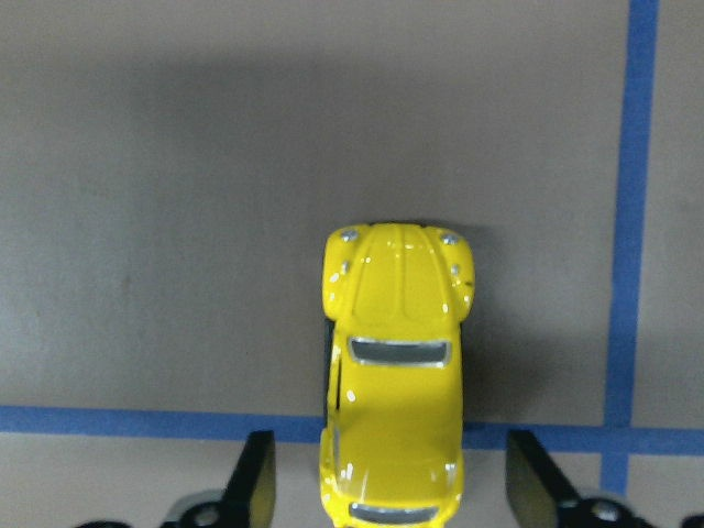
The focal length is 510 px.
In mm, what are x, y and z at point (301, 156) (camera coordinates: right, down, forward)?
(-20, -39, 187)

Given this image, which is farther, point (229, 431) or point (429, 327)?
point (229, 431)

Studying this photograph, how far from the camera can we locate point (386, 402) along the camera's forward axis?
0.511ft

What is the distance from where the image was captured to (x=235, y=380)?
19.4 cm

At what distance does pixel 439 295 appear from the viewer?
0.524 feet

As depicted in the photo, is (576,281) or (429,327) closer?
(429,327)

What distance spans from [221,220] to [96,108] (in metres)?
0.062

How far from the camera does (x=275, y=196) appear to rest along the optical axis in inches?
7.42

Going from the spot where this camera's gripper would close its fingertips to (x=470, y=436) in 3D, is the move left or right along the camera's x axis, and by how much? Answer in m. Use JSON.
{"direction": "right", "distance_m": 0.032}

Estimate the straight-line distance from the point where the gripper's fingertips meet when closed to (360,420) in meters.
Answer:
0.015

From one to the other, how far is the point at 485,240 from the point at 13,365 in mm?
186

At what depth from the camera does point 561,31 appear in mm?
181

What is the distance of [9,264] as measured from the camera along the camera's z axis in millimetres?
192

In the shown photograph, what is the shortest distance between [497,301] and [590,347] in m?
0.038

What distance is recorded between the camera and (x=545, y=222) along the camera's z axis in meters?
0.187

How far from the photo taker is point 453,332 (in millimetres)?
159

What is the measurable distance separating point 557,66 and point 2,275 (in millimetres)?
220

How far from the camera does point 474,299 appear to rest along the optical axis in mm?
190

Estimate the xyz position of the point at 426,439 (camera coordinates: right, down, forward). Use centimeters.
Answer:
(2.1, 5.4, 15.5)

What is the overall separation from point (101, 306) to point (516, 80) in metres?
0.175

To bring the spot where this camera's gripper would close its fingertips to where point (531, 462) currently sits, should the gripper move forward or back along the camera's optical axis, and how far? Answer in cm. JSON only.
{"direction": "back", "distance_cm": 3.0}

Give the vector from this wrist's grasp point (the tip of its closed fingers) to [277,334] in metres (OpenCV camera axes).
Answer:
(-0.042, -0.031, 0.032)

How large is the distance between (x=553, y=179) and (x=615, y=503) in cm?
11.4

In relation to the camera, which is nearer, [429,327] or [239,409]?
[429,327]

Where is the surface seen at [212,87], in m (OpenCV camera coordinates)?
(-0.053, -0.064, 0.186)
